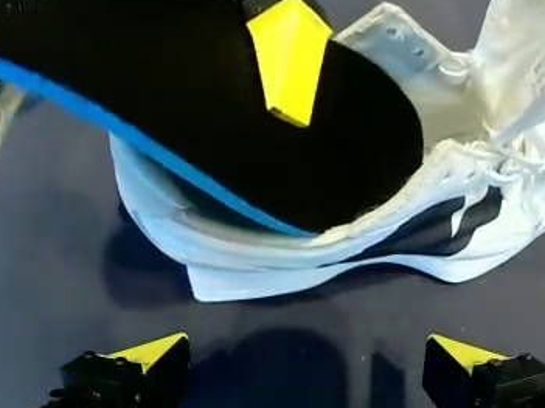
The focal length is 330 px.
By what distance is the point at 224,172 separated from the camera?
0.082 m

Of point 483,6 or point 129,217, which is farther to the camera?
point 483,6

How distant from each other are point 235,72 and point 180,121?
26mm

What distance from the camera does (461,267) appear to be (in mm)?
163

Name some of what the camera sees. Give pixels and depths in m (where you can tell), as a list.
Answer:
- shoe (489, 174)
- raised insole (101, 17): 0.061 m

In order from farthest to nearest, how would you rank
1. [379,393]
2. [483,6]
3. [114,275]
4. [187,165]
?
[483,6], [114,275], [379,393], [187,165]

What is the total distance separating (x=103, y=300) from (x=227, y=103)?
171mm

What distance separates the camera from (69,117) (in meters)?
0.255

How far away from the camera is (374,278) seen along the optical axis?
0.605ft

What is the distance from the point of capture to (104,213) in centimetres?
21.4

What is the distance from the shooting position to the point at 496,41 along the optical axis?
10.4cm

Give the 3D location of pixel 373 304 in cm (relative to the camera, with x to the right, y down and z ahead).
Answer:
(5.9, 5.9, 17.9)

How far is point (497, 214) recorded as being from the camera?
139mm

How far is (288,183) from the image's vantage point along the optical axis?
3.79 inches

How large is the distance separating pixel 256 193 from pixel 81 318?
0.585ft

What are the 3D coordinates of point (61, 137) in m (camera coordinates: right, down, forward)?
(-0.192, -0.062, 0.247)

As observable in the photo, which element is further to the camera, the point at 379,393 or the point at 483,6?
the point at 483,6

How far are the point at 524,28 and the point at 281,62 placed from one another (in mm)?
102
